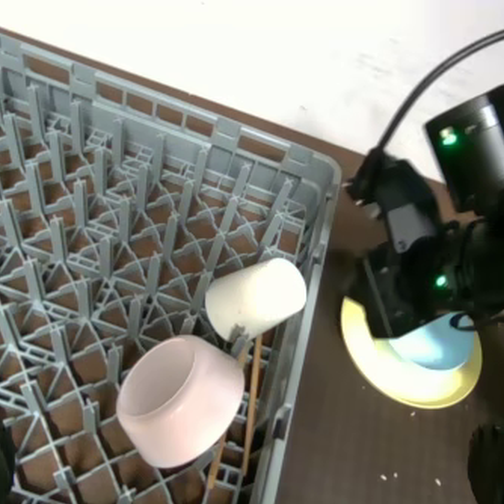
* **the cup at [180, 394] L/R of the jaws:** left
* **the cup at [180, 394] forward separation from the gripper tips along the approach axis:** 241 millimetres
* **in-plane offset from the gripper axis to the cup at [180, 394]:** 44 millimetres to the left, 191 millimetres down
